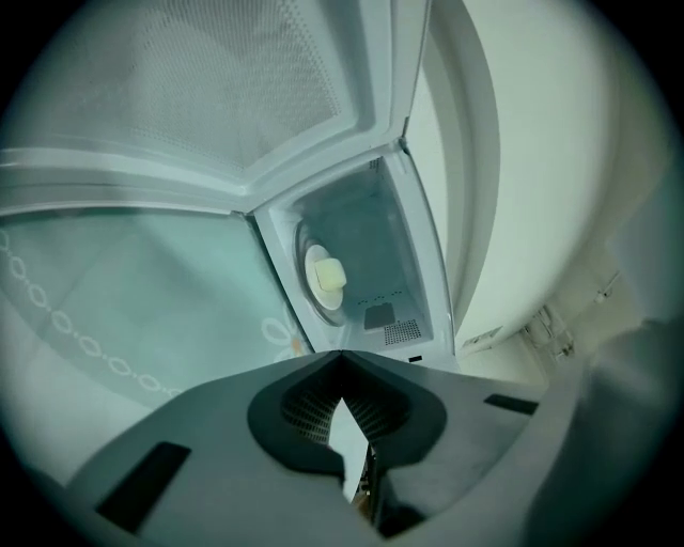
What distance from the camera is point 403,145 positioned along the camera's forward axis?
0.526ft

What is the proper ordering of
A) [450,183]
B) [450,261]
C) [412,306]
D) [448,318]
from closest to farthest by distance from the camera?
[448,318] < [412,306] < [450,183] < [450,261]

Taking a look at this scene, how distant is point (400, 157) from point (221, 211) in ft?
0.771

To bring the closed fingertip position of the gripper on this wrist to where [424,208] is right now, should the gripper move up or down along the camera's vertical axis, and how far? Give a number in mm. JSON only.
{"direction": "up", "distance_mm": 134}

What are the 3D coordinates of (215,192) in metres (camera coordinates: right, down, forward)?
(-0.135, -0.086, 0.136)

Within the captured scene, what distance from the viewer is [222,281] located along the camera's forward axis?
170mm

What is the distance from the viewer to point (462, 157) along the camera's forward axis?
49.7 cm

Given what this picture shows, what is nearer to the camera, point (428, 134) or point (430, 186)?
point (428, 134)

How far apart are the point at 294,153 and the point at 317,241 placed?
0.771ft

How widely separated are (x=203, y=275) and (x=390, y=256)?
0.424 metres

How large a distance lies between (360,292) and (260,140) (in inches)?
17.42

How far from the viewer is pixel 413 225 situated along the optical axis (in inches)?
7.45

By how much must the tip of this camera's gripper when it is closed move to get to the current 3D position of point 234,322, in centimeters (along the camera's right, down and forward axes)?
(-13.7, 0.6, 6.0)

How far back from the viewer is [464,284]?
1.004 meters

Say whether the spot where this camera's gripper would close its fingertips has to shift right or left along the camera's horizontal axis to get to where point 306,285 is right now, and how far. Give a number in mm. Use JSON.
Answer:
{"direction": "left", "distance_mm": 67}

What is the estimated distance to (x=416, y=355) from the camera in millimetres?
238

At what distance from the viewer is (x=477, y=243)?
72.6 cm

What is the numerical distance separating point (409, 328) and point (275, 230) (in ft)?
0.933

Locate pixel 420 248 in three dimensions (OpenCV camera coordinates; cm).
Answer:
(10.1, -3.2, 19.5)

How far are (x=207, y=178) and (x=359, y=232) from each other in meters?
0.376

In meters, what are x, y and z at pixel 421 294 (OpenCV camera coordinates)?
(0.119, 0.032, 0.225)

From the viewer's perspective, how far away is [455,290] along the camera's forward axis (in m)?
1.104

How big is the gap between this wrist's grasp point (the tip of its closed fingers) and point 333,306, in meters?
0.184

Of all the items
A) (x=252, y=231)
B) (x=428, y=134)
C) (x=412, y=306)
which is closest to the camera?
(x=252, y=231)

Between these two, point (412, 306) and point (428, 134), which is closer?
point (412, 306)

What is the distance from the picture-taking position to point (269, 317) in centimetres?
22.7

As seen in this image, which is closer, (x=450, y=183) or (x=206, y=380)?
(x=206, y=380)
